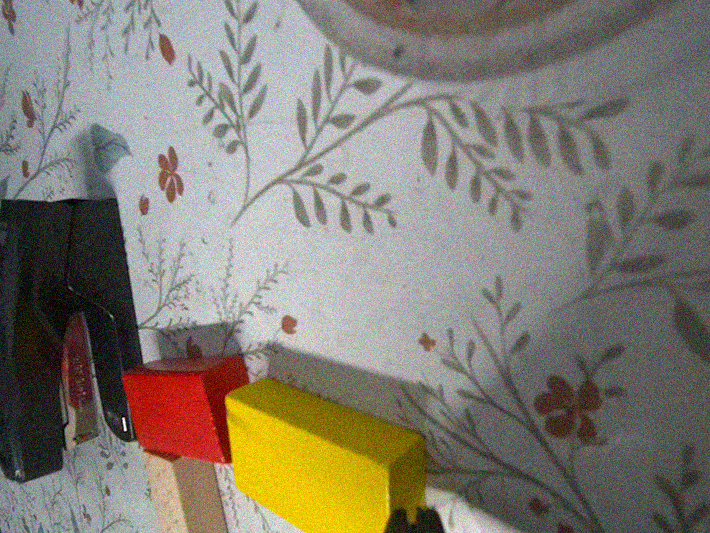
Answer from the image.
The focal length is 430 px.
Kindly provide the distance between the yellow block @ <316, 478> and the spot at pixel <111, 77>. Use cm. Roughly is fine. 15
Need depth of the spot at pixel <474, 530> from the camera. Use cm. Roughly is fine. 10
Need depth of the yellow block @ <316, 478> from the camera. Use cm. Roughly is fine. 11
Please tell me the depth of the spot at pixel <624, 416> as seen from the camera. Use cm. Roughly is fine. 7
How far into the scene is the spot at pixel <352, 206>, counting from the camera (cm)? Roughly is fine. 11
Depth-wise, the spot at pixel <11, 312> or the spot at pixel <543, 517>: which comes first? spot at pixel <543, 517>
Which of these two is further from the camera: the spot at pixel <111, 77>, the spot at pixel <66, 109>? spot at pixel <66, 109>
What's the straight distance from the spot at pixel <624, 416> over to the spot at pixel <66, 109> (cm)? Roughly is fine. 24
